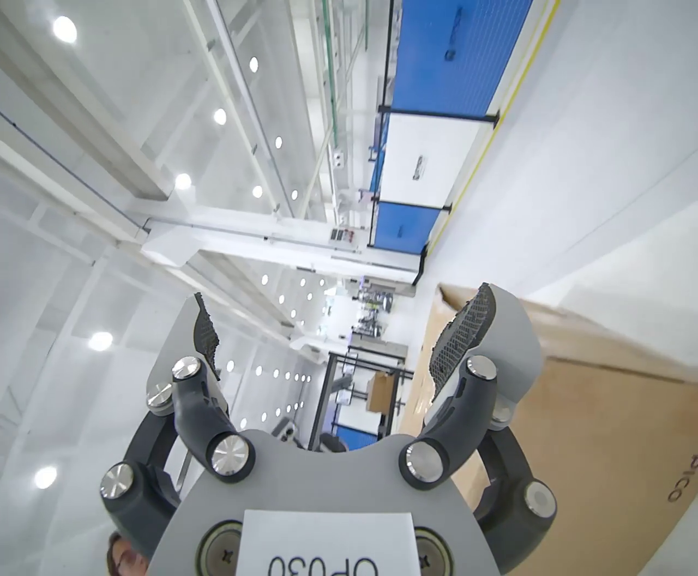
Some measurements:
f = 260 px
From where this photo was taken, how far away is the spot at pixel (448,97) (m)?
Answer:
2.27m
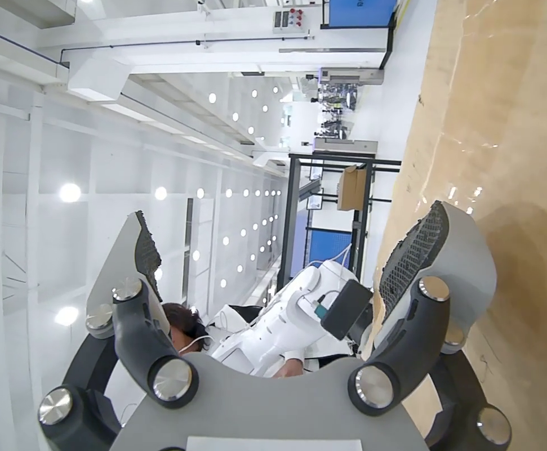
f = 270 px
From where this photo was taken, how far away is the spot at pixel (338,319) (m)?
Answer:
0.31m
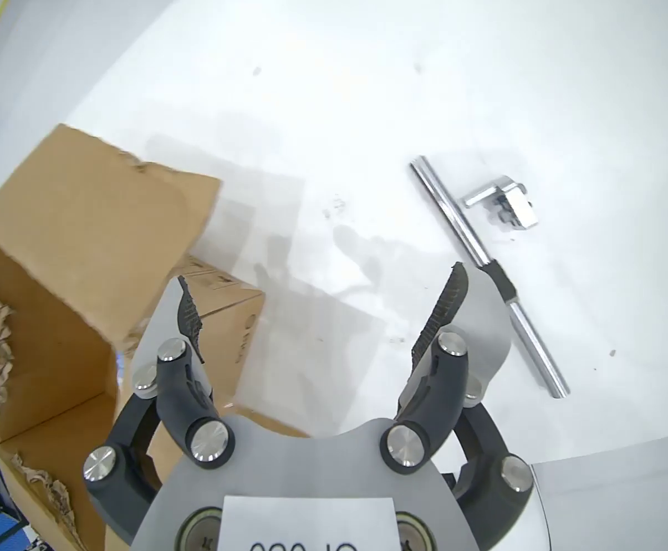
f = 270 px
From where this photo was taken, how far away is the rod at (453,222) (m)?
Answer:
0.22m
